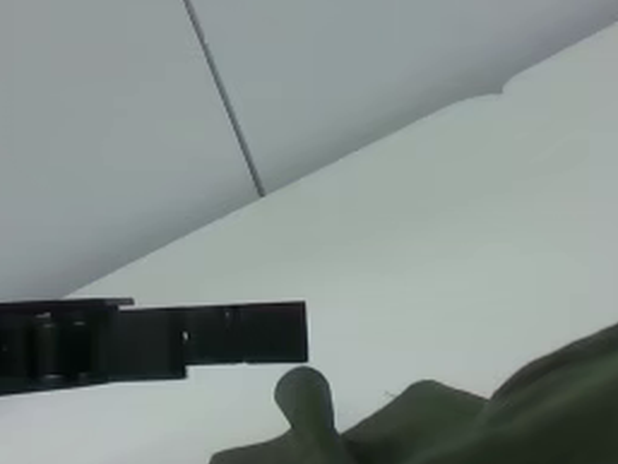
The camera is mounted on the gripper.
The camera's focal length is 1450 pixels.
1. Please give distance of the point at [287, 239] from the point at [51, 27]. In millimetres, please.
~187 millimetres
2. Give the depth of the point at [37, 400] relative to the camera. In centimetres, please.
~73.9 centimetres
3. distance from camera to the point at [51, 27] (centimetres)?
~84.2 centimetres
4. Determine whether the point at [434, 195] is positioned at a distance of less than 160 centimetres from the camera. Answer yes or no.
yes
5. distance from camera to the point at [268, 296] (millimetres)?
~754 millimetres
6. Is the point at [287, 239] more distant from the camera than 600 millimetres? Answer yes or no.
yes
